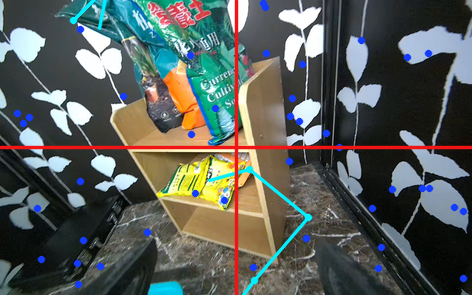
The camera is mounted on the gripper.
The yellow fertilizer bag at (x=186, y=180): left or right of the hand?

From what I can see, left.

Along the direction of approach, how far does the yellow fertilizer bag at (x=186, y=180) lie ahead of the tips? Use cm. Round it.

Roughly 28 centimetres ahead of the tips.

